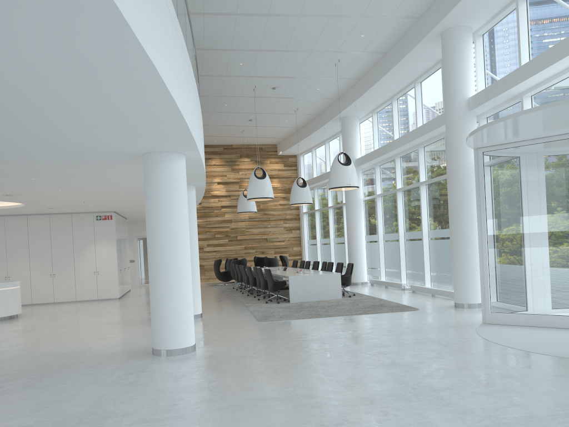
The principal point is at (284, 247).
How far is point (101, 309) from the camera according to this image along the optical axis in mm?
14247

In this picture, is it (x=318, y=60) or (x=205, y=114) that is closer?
(x=318, y=60)

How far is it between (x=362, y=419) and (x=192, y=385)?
225cm

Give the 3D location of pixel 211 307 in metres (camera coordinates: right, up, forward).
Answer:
(-2.00, -1.63, 13.51)

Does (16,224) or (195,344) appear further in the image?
(16,224)

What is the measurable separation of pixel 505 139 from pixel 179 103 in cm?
552

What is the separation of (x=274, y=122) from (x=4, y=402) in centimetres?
1672

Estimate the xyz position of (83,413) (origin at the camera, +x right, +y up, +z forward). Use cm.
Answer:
(-202, -167, 495)

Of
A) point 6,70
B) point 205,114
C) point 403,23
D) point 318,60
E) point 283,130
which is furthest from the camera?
point 283,130

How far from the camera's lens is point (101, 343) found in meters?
8.80

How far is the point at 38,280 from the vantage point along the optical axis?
54.9 ft

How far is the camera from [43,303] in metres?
16.8

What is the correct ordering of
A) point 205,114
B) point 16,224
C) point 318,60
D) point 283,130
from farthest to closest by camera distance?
point 283,130, point 205,114, point 16,224, point 318,60

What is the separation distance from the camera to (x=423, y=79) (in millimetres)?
13942

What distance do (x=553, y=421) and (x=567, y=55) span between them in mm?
6077

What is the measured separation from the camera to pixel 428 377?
220 inches

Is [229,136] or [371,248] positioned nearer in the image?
[371,248]

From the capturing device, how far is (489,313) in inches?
343

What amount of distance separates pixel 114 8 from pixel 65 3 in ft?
0.90

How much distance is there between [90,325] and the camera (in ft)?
36.7

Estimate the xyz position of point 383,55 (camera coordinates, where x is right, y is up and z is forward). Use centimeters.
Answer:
(275, 533, 1366)

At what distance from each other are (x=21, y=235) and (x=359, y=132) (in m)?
12.6

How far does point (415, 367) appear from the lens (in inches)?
238
